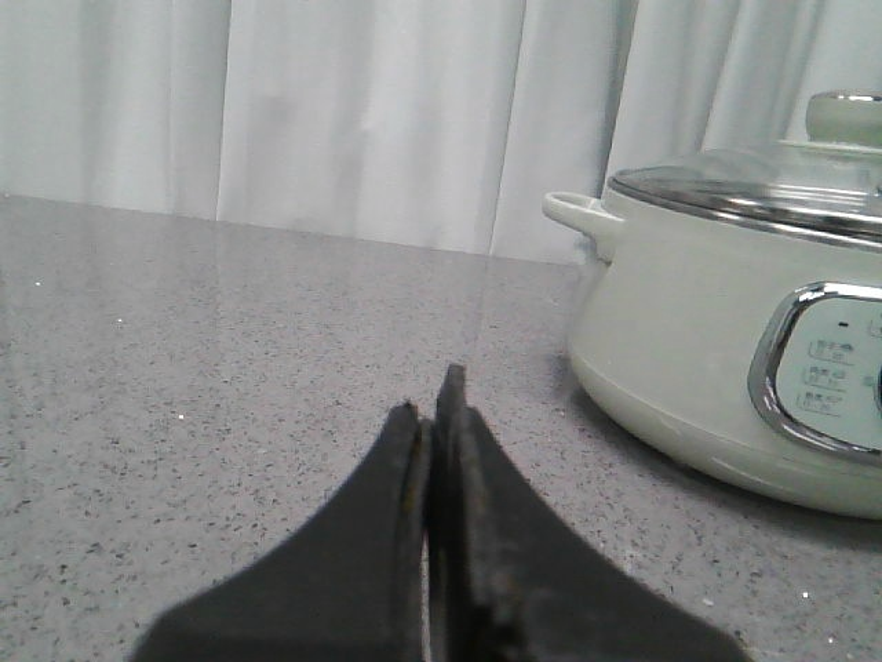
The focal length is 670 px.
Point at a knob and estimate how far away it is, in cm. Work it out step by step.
Pixel: (844, 116)
Edges: (842, 142), (845, 90)
Apparent span = √((845 - 842)² + (142 - 90)²) = 52 px
Physical span ≈ 2.7 cm
Distance from the camera = focal length × physical span / apparent span = 670 × 2.7 / 52 = 34.8 cm
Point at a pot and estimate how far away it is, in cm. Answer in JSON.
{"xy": [717, 345], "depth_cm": 30.9}
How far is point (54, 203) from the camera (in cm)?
76.6
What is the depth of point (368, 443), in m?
0.338
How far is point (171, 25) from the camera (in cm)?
70.8
